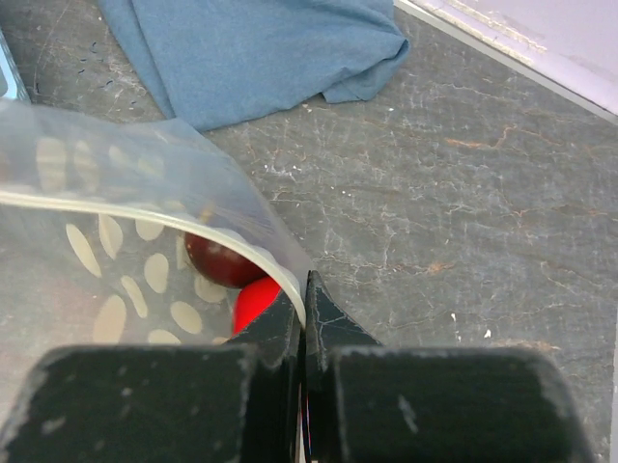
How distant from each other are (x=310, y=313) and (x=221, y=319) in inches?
5.75

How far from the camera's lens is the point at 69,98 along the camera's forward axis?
36.4 centimetres

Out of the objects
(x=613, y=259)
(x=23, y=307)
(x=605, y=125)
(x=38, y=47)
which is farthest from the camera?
(x=605, y=125)

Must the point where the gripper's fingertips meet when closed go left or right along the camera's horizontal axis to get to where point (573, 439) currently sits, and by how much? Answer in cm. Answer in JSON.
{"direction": "right", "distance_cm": 2.3}

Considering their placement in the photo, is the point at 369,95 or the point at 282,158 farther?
the point at 369,95

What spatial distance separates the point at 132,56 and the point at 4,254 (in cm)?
22.3

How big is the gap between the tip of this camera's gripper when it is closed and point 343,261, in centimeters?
25.2

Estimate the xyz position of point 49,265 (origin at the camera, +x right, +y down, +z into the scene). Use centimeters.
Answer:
(-22.6, 2.9, 32.5)

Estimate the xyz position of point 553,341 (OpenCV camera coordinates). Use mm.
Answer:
(292, 130, 444)

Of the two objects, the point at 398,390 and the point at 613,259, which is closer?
the point at 398,390

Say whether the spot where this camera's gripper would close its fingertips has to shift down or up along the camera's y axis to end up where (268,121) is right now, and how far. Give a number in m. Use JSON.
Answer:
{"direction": "up", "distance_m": 0.140}

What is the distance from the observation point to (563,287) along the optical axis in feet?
1.531

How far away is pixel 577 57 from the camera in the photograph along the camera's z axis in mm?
544

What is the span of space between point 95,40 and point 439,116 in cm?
40.3

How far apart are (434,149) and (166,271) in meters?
0.361

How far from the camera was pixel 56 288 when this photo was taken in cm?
32.3

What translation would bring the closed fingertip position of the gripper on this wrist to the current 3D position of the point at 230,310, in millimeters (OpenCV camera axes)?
(-47, 31, 84)

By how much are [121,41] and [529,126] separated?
1.707ft

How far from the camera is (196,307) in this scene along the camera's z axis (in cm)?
23.0

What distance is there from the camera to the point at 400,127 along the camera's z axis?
460 millimetres

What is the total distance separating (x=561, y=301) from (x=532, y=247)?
0.074 m

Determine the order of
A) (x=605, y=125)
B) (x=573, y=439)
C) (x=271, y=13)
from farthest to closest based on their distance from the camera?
(x=605, y=125) → (x=271, y=13) → (x=573, y=439)

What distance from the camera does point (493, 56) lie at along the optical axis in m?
0.534

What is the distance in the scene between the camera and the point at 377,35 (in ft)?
1.330

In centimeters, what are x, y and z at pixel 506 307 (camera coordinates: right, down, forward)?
(23.1, 8.7, 43.8)

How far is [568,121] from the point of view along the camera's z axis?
0.543 meters

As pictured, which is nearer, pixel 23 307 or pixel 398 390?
pixel 398 390
